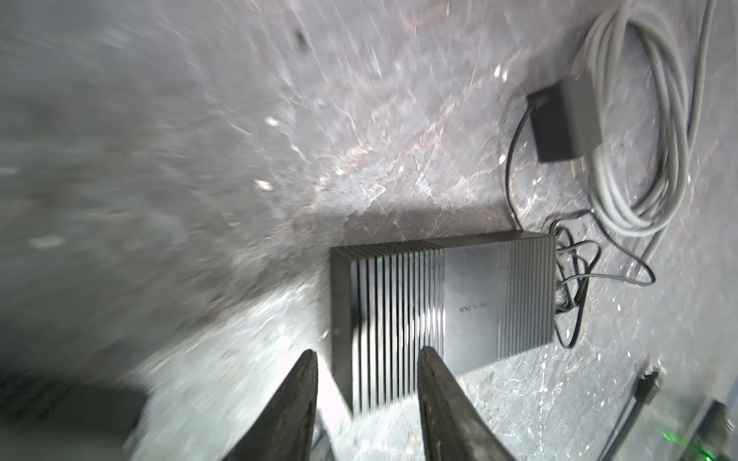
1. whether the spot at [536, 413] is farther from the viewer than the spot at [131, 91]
yep
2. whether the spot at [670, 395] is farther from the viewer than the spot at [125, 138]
yep
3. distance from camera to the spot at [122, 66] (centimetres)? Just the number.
9.4
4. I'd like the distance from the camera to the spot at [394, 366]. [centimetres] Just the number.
11.8
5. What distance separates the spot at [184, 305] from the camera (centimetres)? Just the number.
10.6
